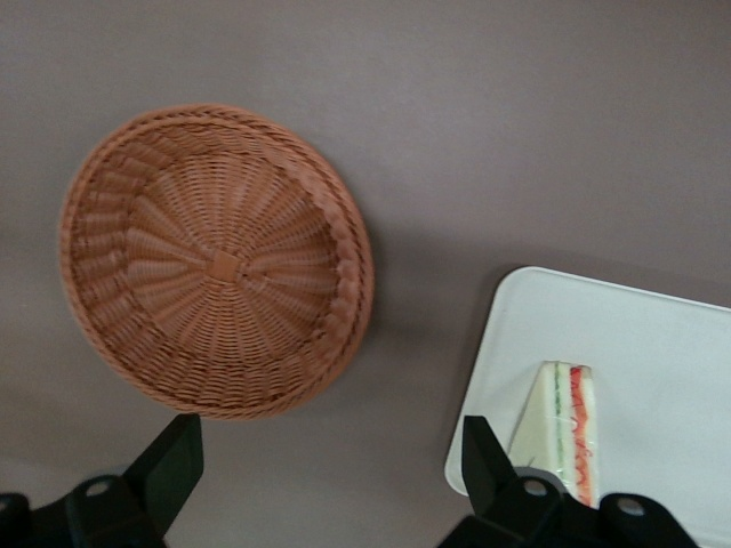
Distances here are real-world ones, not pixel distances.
How far do you reckon pixel (304, 260) is from pixel (377, 456)? -> 23.8 cm
What's the length of the vector from pixel (586, 446) to pixel (110, 300)? -> 47.7 cm
So how far is pixel (607, 262) from pixel (230, 360)? -> 39.0 cm
